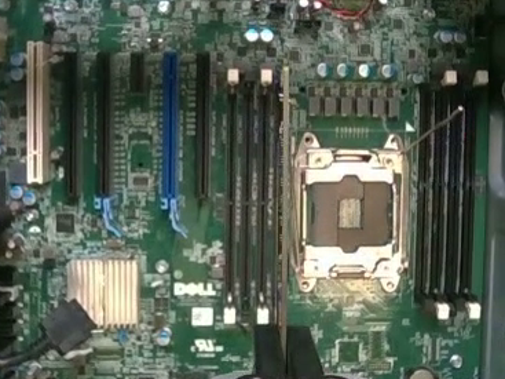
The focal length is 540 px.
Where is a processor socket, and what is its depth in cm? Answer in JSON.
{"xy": [348, 195], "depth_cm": 35.1}
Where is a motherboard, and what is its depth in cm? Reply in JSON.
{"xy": [235, 159], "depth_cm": 34.7}
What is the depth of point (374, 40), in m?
0.350
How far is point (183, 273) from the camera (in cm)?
35.0
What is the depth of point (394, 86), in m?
0.351
